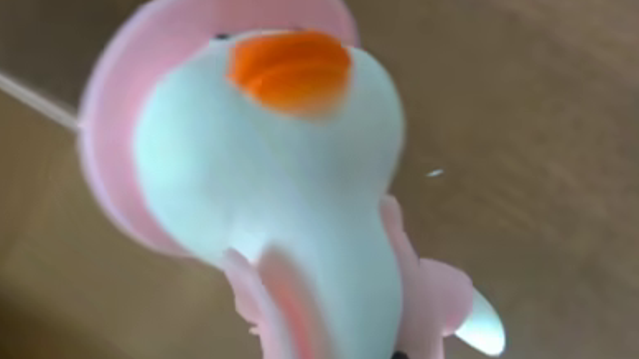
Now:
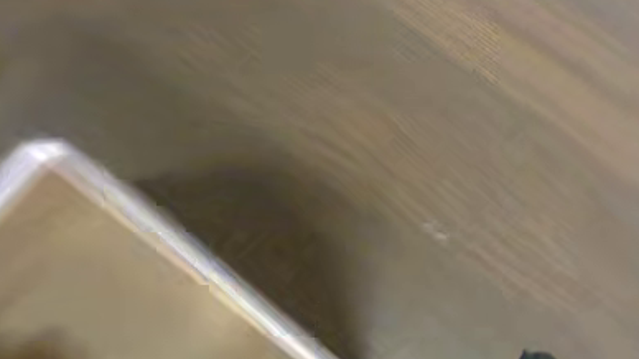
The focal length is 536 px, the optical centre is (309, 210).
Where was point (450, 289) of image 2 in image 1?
[454, 240]
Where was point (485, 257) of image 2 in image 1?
[492, 204]
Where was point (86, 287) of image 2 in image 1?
[75, 251]
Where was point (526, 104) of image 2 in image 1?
[537, 30]
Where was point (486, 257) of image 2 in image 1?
[494, 204]
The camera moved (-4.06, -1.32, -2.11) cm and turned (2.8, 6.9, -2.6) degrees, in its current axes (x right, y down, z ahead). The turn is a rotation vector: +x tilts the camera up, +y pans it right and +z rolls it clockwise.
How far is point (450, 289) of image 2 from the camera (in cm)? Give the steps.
In image 1: (454, 240)
Lens distortion: small
With the camera's turn undone = (454, 240) rotated by (-2.8, -6.9, 2.6) degrees = (385, 270)
Parallax in x = 385 - 450 = -65 px
Pixels from centre = 385 - 309 = 76 px
Depth = (focal length * move right - pixels from centre * move ahead) / parallax = (536 * (-4.06) - 76 * (-2.11)) / (-65) = (-2176.16 - (-160.36)) / (-65) = -2015.8 / (-65) = 31.0 cm
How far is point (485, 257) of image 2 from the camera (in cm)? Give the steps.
In image 1: (492, 204)
Lens distortion: small
With the camera's turn undone = (492, 204) rotated by (-2.8, -6.9, 2.6) degrees = (422, 237)
Parallax in x = 422 - 485 = -63 px
Pixels from centre = 422 - 309 = 113 px
Depth = (focal length * move right - pixels from centre * move ahead) / parallax = (536 * (-4.06) - 113 * (-2.11)) / (-63) = (-2176.16 - (-238.43)) / (-63) = -1937.73 / (-63) = 30.8 cm
